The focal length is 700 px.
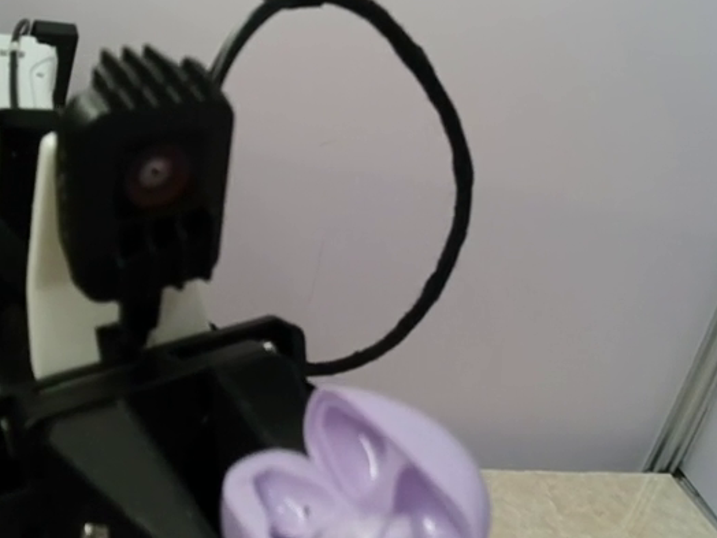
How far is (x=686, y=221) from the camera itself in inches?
30.33

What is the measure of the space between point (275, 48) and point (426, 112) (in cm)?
15.5

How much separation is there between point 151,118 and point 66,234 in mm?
33

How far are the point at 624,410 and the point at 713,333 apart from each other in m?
0.151

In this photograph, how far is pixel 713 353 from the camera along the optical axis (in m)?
0.833

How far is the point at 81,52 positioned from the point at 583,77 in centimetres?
47.9

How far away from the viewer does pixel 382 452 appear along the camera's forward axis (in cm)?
12.4

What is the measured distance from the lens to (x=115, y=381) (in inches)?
6.52

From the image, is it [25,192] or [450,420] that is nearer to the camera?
[25,192]

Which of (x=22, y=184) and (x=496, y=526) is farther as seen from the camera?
(x=496, y=526)

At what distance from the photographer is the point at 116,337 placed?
0.592ft

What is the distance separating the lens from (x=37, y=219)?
158 mm

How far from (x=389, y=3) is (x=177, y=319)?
493 millimetres

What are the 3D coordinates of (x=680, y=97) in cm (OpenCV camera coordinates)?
(34.7, -18.4, 70.4)

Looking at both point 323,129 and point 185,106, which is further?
point 323,129

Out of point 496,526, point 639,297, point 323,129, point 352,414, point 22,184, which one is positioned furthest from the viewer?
point 639,297

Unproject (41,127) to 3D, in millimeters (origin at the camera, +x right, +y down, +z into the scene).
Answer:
(-105, -47, 216)

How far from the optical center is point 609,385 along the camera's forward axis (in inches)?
33.33

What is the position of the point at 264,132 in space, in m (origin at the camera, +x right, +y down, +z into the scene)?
(-0.086, -0.126, 0.635)

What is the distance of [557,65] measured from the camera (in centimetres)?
66.3

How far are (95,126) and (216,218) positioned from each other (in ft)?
0.131

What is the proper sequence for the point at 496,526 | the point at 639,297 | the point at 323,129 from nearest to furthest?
the point at 323,129 < the point at 496,526 < the point at 639,297

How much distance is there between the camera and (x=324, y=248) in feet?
2.277
